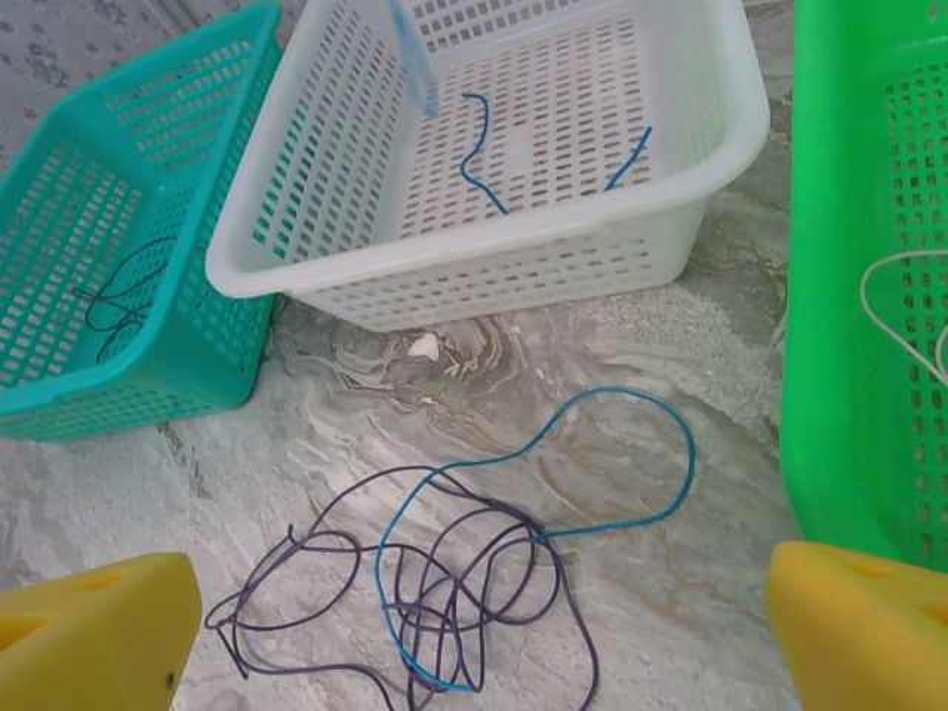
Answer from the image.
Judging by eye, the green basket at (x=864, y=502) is 5.6 in from the camera.
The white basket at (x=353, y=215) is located 13.0 in from the end effector's fingertips.
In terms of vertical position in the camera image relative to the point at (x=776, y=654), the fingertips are further up.
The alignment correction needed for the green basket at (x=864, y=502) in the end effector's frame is 3.8 in to the right and 0.9 in down.
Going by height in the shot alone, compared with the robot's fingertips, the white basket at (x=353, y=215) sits higher.
